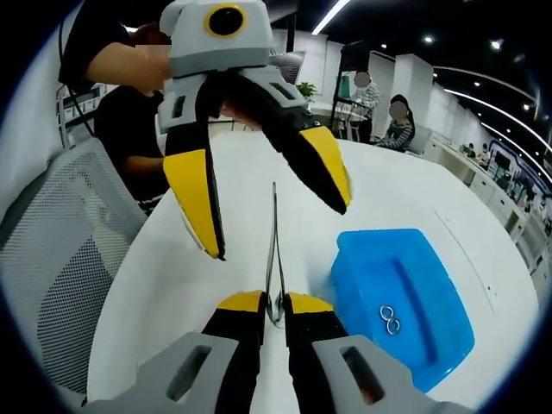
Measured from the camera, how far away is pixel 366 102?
5.449ft

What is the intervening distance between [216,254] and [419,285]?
0.736 ft

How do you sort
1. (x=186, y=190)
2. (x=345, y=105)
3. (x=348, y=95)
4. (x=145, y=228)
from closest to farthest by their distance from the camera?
(x=186, y=190) < (x=145, y=228) < (x=348, y=95) < (x=345, y=105)

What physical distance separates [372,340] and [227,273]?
0.152 metres

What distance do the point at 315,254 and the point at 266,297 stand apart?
117 mm

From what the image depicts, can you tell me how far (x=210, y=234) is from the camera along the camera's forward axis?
68 mm

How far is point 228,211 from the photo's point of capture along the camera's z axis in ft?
0.861

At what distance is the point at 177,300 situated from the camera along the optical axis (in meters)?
0.147

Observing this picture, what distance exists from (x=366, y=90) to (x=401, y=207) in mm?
2113

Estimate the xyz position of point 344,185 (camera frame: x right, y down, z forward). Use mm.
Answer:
(34, -13, 87)

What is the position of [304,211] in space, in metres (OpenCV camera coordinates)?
(0.041, 0.002, 0.275)

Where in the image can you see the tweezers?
(273, 251)

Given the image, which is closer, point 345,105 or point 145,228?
point 145,228

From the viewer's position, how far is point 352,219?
268 mm

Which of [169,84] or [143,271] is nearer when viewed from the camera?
[169,84]

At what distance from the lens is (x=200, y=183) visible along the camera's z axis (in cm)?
6.8

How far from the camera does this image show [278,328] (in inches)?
5.49

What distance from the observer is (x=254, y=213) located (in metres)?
0.264
